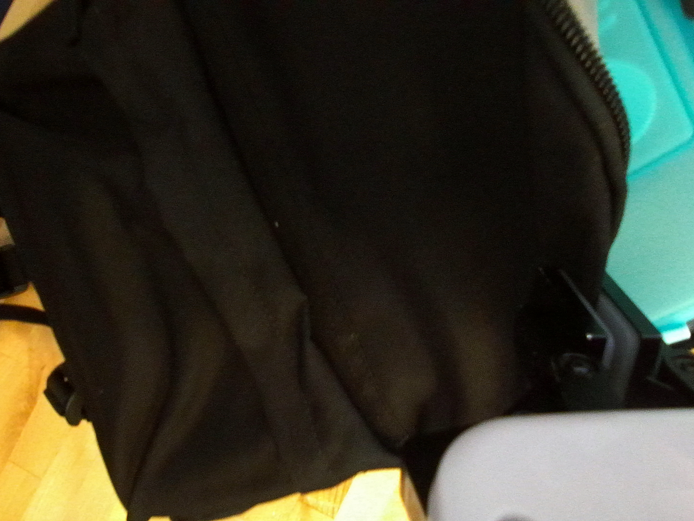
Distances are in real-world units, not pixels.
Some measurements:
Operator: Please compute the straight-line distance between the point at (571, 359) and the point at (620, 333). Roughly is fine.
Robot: ~0.02 m
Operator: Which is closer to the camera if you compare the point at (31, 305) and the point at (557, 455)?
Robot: the point at (557, 455)
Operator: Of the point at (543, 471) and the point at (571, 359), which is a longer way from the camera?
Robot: the point at (571, 359)
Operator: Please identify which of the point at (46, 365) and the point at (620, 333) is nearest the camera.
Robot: the point at (620, 333)
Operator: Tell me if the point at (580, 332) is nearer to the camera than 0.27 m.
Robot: yes
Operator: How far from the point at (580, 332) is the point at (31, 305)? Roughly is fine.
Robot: ~0.38 m
